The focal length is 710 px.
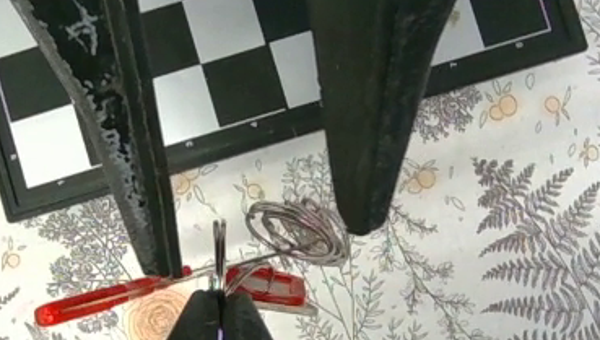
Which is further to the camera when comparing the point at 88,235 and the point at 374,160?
the point at 88,235

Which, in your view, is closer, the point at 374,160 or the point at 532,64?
the point at 374,160

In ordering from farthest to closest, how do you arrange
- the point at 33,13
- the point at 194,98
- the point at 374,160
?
the point at 194,98 → the point at 374,160 → the point at 33,13

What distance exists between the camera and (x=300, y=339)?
0.38 metres

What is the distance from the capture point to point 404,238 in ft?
1.28

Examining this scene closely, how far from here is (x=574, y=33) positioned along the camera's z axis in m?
0.39

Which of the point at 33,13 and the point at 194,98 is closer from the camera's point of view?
the point at 33,13

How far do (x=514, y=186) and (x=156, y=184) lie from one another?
31.6 centimetres

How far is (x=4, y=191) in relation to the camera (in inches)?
14.11

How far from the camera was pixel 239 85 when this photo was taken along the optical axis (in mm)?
372

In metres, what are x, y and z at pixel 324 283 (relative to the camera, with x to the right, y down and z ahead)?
(0.013, 0.063, 0.386)

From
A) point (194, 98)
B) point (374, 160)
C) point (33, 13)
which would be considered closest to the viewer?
point (33, 13)

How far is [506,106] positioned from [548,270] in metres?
0.09

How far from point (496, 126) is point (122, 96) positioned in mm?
326

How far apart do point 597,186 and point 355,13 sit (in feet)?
1.07

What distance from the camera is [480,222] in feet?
1.29

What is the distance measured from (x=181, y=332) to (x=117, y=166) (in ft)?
0.09

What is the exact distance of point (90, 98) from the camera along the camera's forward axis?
0.10 metres

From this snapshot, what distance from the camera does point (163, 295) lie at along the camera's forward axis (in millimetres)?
380

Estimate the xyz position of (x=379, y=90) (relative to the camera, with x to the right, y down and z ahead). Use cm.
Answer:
(1.2, -1.2, 11.3)

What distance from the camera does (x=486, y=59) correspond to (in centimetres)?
38.2

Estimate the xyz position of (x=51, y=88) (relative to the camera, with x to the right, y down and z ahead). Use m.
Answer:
(-0.132, -0.043, 0.365)

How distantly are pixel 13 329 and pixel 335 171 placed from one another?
1.004 ft
